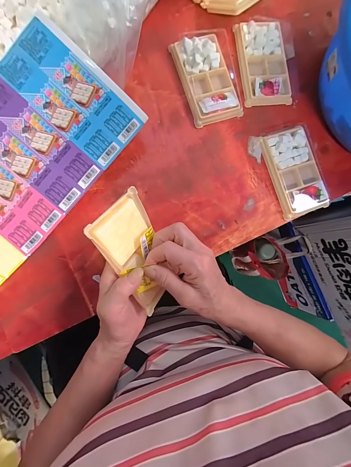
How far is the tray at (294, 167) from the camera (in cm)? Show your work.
Endpoints: (279, 131), (307, 213)
Physical size ≈ 13.6 cm
Apparent size = sqrt((307 - 279)^2 + (213 - 131)^2) = 87 px
Focal length ≈ 240 px
Distance = focal length * physical size / apparent size = 240 * 13.6 / 87 = 37.5 cm
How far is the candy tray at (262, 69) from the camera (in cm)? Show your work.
Endpoints: (255, 21), (269, 105)
Physical size ≈ 13.8 cm
Apparent size = sqrt((269 - 255)^2 + (105 - 21)^2) = 85 px
Distance = focal length * physical size / apparent size = 240 * 13.8 / 85 = 39.0 cm
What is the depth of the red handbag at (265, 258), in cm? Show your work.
Endpoints: (230, 251), (309, 252)
Physical size ≈ 29.5 cm
Apparent size = sqrt((309 - 230)^2 + (252 - 251)^2) = 79 px
Distance = focal length * physical size / apparent size = 240 * 29.5 / 79 = 89.6 cm
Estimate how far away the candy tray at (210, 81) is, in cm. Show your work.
Endpoints: (185, 36), (215, 122)
Physical size ≈ 14.2 cm
Apparent size = sqrt((215 - 185)^2 + (122 - 36)^2) = 91 px
Distance = focal length * physical size / apparent size = 240 * 14.2 / 91 = 37.5 cm
